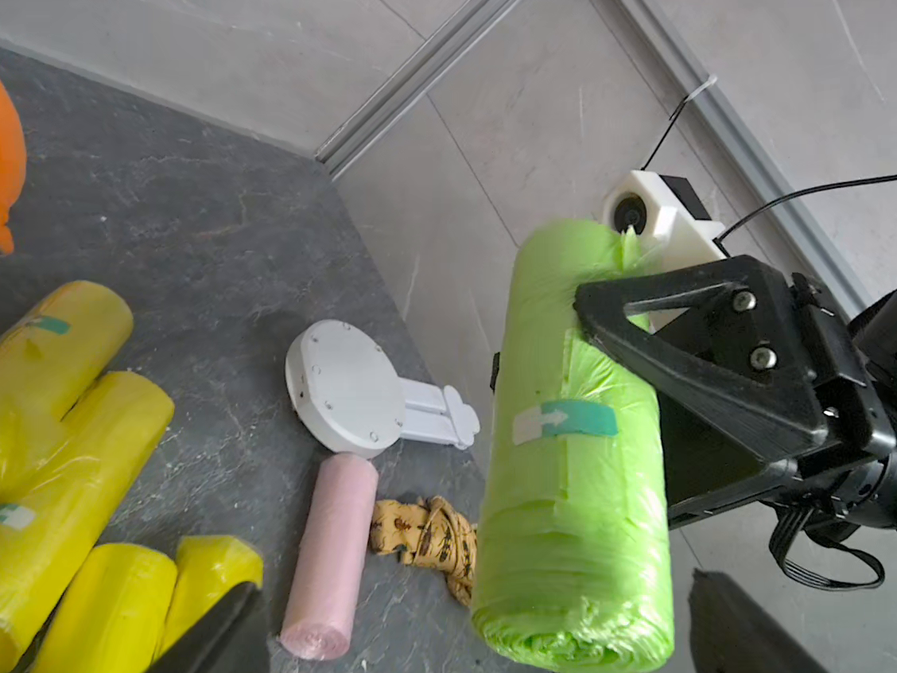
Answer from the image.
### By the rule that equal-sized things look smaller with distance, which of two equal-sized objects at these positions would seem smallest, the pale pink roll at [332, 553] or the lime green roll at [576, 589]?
the pale pink roll

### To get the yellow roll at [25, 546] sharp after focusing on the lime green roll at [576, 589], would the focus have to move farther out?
yes

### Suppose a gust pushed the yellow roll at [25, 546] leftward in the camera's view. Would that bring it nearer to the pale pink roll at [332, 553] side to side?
no

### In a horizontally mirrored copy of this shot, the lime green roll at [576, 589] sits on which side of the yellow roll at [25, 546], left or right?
left

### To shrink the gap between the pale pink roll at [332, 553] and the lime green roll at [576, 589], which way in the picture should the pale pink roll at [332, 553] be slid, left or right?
right

